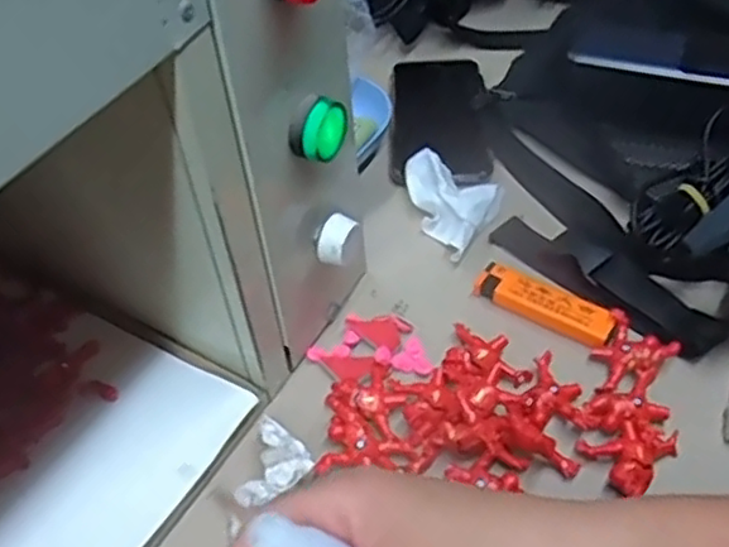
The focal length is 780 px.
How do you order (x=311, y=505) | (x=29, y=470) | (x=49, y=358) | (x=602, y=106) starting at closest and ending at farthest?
(x=311, y=505), (x=29, y=470), (x=49, y=358), (x=602, y=106)

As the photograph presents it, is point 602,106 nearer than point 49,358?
No

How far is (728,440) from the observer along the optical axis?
0.393 metres

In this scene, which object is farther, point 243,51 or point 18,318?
point 18,318

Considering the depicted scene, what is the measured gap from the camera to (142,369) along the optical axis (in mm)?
423

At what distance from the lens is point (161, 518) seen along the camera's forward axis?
1.202 ft

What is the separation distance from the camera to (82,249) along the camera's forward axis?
0.412 meters

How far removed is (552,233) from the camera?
19.99 inches

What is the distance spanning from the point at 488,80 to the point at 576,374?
0.259 metres

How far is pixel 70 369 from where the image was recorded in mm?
419

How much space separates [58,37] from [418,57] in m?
0.463

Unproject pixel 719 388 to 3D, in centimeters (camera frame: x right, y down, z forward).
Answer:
(18.3, 5.9, 41.1)

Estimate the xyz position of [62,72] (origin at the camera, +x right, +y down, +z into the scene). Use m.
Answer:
(-0.086, -0.057, 0.221)

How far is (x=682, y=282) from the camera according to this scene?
456 mm

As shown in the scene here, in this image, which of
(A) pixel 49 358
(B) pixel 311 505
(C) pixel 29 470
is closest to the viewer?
(B) pixel 311 505

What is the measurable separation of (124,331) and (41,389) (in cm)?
5.4

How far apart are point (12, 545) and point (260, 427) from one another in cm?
12.7

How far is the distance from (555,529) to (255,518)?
101 mm

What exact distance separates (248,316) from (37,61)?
181 mm

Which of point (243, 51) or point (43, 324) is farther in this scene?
point (43, 324)

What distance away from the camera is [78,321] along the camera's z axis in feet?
1.468

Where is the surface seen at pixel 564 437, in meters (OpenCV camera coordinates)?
(0.101, 0.083, 0.402)

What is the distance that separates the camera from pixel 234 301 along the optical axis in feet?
1.204
